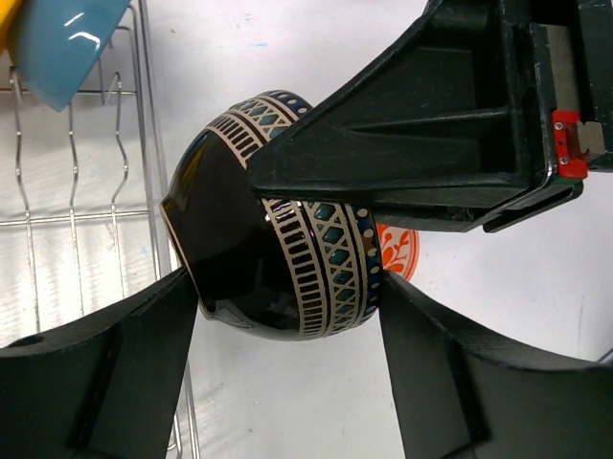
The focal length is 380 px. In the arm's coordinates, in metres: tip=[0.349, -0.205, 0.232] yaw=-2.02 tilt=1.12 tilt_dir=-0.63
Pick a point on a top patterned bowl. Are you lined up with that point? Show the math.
Top patterned bowl: pixel (283, 270)
Where the gripper would land if lowered vertically: (290, 276)
Offset right in the image ~ -0.010 m
Offset up in the image ~ 0.000 m
Image right, in the arm's axes = (cos(yaw), sin(yaw)) = (cos(-2.02), sin(-2.02)) = (-0.434, -0.901)
Image up, in the arm's axes = (-sin(yaw), cos(yaw)) = (0.901, -0.434)
Move = offset right * image right + offset up * image up = -0.010 * (-0.434, -0.901) + 0.000 * (0.901, -0.434) = (0.004, 0.009) m
New position = tip + move = (0.349, -0.205) + (0.004, 0.009) = (0.353, -0.196) m
Distance to move = sqrt(0.004**2 + 0.009**2) = 0.010 m
Lined up (within 0.02 m)? 0.010 < 0.02, so yes
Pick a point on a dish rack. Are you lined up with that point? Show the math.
Dish rack: pixel (83, 241)
Where the gripper would land if lowered vertically: (290, 276)
Offset right in the image ~ -0.118 m
Offset up in the image ~ 0.043 m
Image right, in the arm's axes = (cos(yaw), sin(yaw)) = (cos(-2.02), sin(-2.02)) = (-0.434, -0.901)
Image up, in the arm's axes = (-sin(yaw), cos(yaw)) = (0.901, -0.434)
Move = offset right * image right + offset up * image up = -0.118 * (-0.434, -0.901) + 0.043 * (0.901, -0.434) = (0.090, 0.088) m
New position = tip + move = (0.349, -0.205) + (0.090, 0.088) = (0.439, -0.117) m
Distance to move = sqrt(0.090**2 + 0.088**2) = 0.126 m
Lined up (within 0.02 m)? 0.126 >= 0.02, so no
